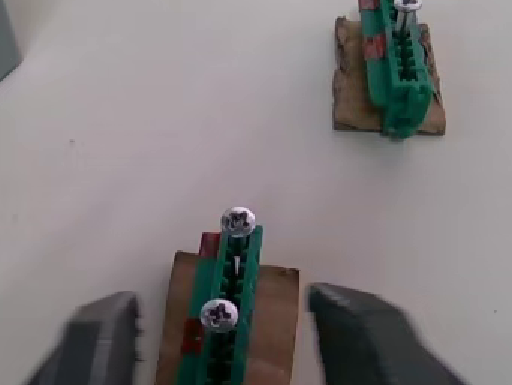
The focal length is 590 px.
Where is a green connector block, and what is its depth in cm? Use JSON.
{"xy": [397, 69], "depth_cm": 13.6}
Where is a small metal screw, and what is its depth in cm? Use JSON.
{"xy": [217, 315], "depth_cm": 10.2}
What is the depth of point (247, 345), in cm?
11.2
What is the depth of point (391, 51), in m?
0.139
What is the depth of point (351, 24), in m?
0.159
